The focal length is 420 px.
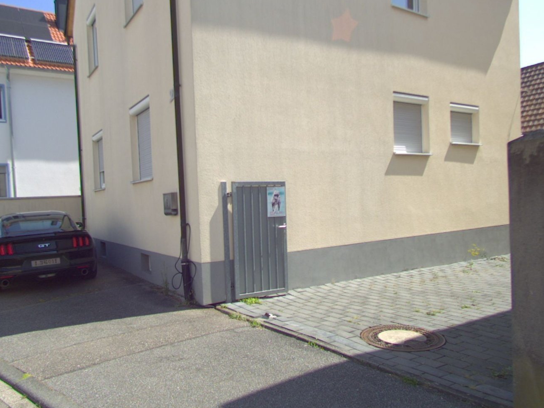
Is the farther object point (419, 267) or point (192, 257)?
point (419, 267)

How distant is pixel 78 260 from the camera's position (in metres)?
6.86

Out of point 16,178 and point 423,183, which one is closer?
point 423,183

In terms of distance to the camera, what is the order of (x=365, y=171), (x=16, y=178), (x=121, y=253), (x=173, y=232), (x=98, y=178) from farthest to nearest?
(x=16, y=178), (x=98, y=178), (x=121, y=253), (x=365, y=171), (x=173, y=232)

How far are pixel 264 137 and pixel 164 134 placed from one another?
1.56 m

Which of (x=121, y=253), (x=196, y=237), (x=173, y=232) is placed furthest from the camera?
(x=121, y=253)

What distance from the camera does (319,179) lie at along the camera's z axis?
669 cm

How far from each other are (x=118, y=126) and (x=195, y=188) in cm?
380

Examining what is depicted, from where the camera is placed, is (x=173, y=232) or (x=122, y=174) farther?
(x=122, y=174)

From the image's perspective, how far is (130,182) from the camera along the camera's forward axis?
7.88 m

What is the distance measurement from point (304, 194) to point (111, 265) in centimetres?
503

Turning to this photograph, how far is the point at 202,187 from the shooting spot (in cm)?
547

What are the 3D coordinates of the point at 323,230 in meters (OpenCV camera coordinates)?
(0.80, 0.41, 6.75)

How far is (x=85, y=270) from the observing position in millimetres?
7035

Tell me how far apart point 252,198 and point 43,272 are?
3.67m

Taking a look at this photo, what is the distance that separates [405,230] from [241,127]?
3867 mm

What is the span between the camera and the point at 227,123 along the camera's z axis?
571cm

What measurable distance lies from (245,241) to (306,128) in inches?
78.8

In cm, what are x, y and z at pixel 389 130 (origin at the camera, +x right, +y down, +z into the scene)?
(208, -127, 771)

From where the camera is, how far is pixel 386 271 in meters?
7.55

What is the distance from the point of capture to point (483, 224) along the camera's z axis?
9522 mm

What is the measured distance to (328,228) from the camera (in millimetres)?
6803

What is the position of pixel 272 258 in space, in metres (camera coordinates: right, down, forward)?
(-0.01, 0.76, 5.99)
